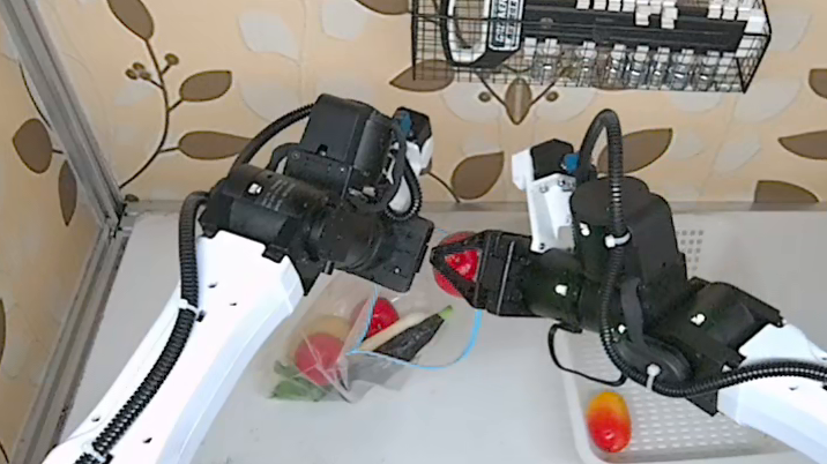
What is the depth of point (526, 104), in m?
1.132
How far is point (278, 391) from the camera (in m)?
1.002
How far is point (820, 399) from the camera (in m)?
0.524
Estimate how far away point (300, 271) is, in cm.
54.6
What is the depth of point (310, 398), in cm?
100.1
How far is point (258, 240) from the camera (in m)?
0.527
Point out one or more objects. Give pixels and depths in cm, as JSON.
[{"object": "black tool in basket", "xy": [611, 35], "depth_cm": 84.4}]
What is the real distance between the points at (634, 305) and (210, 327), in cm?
28.5
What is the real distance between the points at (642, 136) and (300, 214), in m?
0.731
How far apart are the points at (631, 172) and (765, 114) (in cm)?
19.3
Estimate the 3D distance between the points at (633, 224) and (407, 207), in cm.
20.2
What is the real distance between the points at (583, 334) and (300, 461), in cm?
47.5
